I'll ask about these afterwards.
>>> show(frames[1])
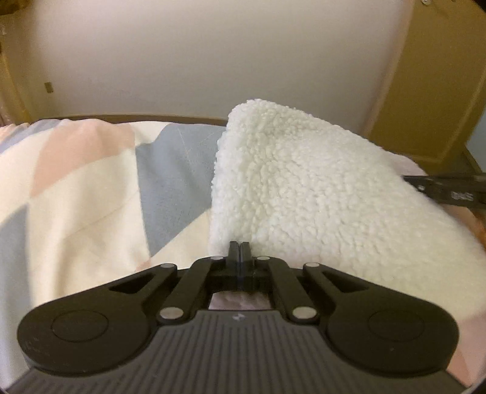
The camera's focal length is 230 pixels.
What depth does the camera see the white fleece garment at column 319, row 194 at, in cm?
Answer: 16.0 cm
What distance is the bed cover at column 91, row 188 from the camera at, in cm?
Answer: 17.9 cm
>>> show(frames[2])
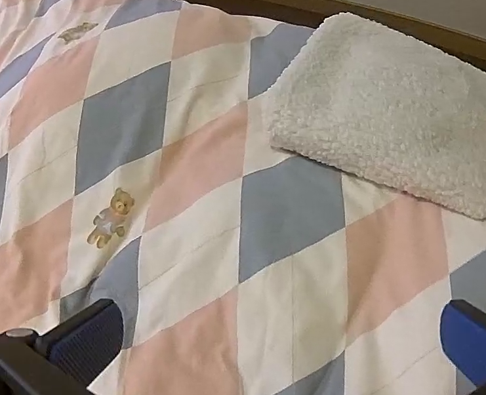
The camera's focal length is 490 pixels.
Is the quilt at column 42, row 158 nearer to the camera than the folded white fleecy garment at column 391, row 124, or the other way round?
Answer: the folded white fleecy garment
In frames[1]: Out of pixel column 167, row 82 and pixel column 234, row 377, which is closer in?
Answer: pixel column 234, row 377
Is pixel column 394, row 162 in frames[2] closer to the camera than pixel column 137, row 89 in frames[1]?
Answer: yes
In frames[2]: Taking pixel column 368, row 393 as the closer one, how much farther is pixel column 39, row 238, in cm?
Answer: 16.4 cm
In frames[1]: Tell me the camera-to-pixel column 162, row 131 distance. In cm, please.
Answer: 25.3 cm
